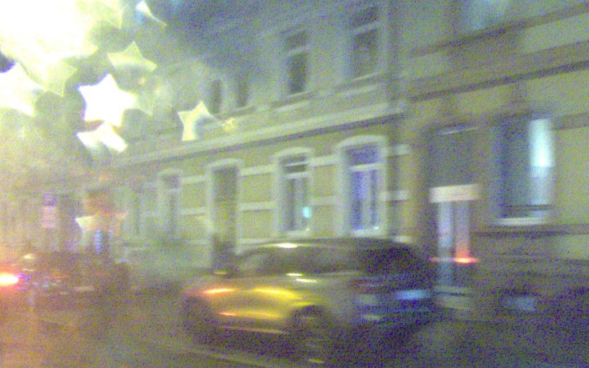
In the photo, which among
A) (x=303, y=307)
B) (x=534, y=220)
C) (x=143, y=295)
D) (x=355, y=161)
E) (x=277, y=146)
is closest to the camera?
(x=303, y=307)

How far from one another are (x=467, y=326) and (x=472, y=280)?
1.18 m

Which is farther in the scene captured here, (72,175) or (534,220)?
(72,175)

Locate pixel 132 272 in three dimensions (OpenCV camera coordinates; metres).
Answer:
(-5.35, 2.90, 19.84)

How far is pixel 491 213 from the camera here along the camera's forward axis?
1073 cm

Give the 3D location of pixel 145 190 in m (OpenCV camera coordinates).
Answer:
(-5.08, 0.24, 20.67)

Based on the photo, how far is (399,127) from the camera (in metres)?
12.5

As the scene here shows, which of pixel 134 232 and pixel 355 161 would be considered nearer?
pixel 355 161

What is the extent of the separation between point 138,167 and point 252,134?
6.43 m

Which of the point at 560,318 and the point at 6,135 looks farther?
the point at 6,135

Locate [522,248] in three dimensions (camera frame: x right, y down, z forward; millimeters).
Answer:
(4200, 1147, 10050)

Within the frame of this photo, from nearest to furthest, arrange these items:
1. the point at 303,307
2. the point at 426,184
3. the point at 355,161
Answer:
the point at 303,307
the point at 426,184
the point at 355,161

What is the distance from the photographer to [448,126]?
38.3 feet

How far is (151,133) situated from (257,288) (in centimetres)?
1347

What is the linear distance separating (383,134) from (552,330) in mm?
5592

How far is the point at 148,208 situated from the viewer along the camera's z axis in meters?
20.5

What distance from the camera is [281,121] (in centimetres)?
1547

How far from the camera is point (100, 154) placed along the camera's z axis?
76.7 feet

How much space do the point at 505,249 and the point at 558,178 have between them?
1.63 metres

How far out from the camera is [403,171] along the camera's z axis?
12.3 metres

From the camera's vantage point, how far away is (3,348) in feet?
30.7

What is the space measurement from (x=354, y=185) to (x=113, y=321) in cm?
627

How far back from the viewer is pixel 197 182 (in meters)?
18.2
